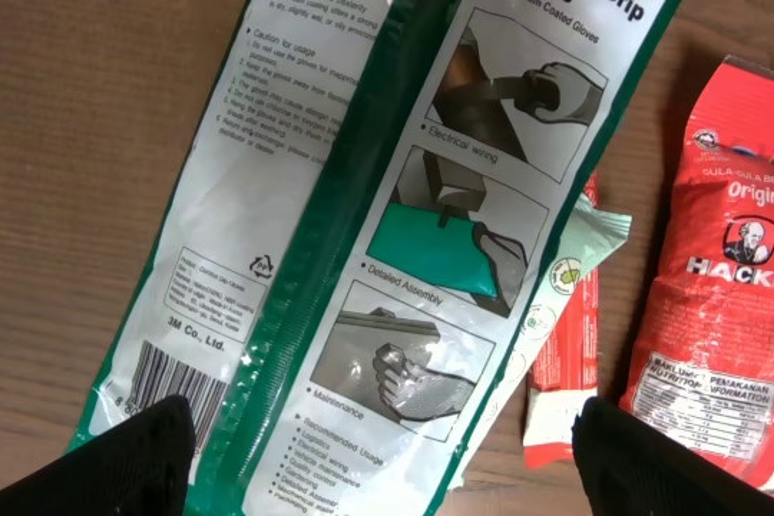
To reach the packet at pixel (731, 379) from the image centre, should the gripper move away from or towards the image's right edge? towards
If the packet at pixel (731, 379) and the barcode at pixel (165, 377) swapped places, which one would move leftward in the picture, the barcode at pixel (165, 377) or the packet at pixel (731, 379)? the packet
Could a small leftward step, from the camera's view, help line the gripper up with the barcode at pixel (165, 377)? yes
